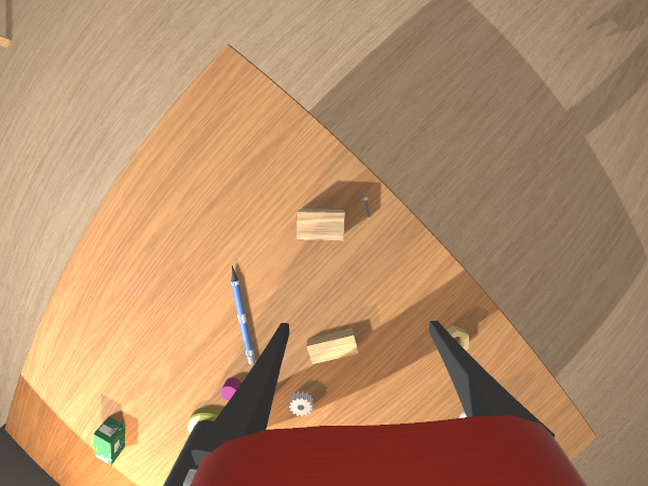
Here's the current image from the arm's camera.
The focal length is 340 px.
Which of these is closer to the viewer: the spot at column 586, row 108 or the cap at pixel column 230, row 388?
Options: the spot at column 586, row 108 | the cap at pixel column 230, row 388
the cap at pixel column 230, row 388
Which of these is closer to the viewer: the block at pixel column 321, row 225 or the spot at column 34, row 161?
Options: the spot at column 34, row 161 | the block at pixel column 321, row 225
the block at pixel column 321, row 225
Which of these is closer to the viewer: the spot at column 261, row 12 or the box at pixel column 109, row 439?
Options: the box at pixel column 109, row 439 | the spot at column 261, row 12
the box at pixel column 109, row 439
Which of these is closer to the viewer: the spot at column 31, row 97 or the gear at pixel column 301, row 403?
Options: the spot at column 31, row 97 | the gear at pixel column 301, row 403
the gear at pixel column 301, row 403
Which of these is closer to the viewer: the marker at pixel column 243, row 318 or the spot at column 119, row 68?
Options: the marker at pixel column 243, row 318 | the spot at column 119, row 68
the marker at pixel column 243, row 318
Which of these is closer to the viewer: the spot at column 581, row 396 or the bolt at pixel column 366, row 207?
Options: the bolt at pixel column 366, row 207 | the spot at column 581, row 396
the bolt at pixel column 366, row 207
